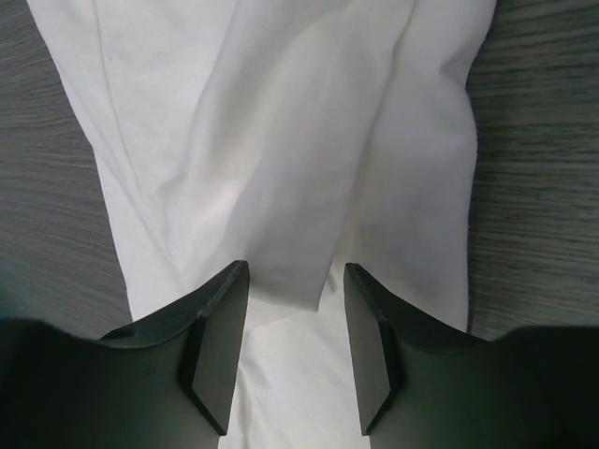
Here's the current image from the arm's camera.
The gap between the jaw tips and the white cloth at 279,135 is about 54 mm.
